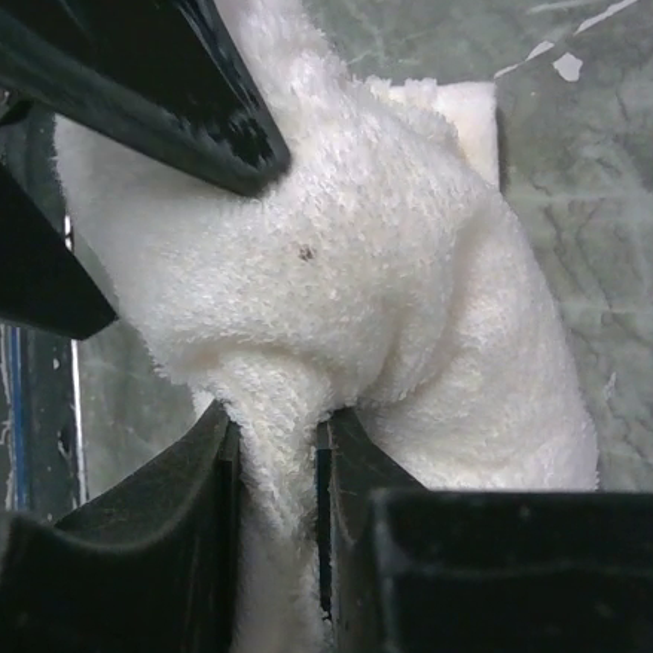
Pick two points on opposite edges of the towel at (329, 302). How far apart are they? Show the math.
Physical size ≈ 7.7 cm
Opposite edges: (156, 362), (524, 236)
Size in the image = √((524 − 156)² + (362 − 236)²) = 389 px
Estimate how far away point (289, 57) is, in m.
0.118
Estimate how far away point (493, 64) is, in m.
0.188
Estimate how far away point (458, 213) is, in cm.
11.8
